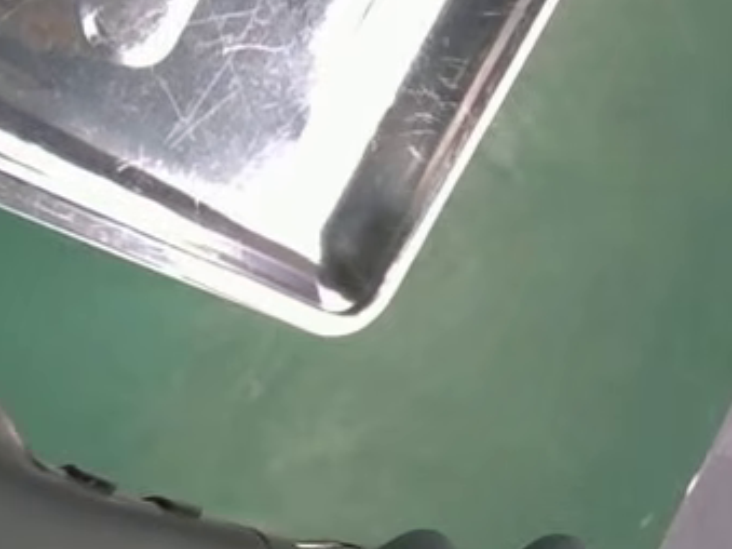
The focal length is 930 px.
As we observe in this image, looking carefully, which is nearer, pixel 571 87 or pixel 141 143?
pixel 141 143

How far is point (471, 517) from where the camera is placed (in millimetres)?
503

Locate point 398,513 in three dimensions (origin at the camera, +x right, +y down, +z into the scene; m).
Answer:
(0.017, 0.121, 0.470)

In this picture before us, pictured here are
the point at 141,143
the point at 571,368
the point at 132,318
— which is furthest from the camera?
the point at 571,368

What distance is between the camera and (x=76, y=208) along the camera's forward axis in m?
0.233

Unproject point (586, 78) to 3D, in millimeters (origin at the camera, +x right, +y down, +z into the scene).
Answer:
(104, -91, 434)

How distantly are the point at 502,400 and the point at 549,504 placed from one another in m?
0.097

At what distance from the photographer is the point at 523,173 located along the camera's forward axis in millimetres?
435

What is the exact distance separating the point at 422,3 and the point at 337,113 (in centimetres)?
4.0

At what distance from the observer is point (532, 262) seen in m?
0.458

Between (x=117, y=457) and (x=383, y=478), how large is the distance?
133 mm

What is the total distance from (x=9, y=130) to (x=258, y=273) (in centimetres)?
7.3

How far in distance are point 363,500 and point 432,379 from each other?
68 millimetres

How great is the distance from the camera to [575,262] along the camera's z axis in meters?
0.474

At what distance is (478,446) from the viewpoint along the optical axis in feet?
1.591

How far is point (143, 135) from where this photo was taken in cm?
24.4

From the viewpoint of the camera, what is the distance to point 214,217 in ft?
0.842

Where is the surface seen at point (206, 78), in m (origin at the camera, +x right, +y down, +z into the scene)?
(-0.038, -0.048, 0.250)

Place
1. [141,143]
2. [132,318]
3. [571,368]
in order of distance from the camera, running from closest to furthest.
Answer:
[141,143]
[132,318]
[571,368]

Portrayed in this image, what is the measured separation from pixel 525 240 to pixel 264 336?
138mm

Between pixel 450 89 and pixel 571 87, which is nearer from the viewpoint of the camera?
pixel 450 89

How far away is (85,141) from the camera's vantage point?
23.3 cm

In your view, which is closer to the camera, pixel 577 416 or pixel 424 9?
pixel 424 9
